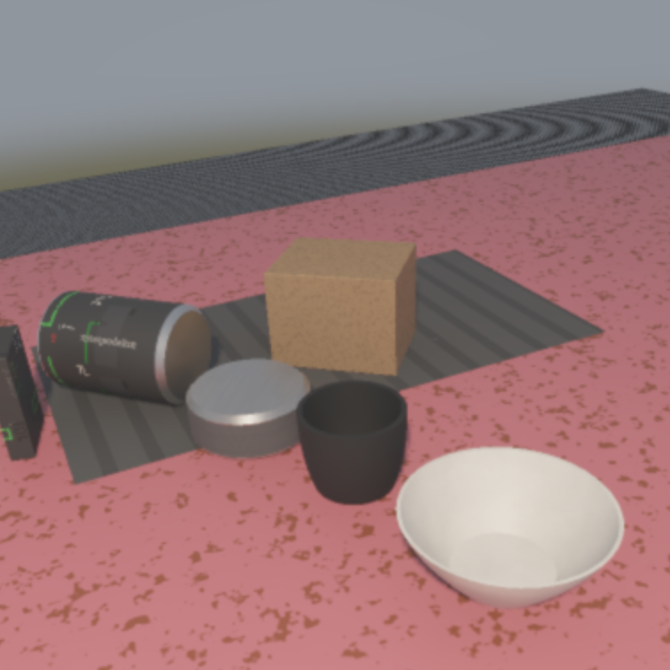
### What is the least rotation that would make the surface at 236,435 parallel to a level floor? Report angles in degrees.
Approx. 90°

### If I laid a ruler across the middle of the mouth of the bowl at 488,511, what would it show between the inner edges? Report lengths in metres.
Approx. 0.107 m

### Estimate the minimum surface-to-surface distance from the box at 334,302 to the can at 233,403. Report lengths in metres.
Approx. 0.050 m

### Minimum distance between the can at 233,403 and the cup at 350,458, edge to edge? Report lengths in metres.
Approx. 0.021 m

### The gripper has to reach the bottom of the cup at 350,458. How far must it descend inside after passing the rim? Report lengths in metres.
Approx. 0.046 m

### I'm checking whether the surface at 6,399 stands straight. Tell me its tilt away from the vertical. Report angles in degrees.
Approx. 0°

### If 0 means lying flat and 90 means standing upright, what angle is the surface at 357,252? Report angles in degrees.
Approx. 0°

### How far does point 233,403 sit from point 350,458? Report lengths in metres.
Approx. 0.107 m

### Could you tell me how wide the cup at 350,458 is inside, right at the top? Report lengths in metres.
Approx. 0.060 m

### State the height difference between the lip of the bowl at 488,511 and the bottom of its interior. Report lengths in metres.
Approx. 0.039 m

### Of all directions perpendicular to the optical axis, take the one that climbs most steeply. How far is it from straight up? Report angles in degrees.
Approx. 26°

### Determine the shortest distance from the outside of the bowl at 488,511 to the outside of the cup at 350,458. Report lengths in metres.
Approx. 0.031 m

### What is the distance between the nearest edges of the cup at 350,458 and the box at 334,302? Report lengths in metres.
Approx. 0.102 m

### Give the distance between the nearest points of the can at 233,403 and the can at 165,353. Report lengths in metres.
Approx. 0.018 m

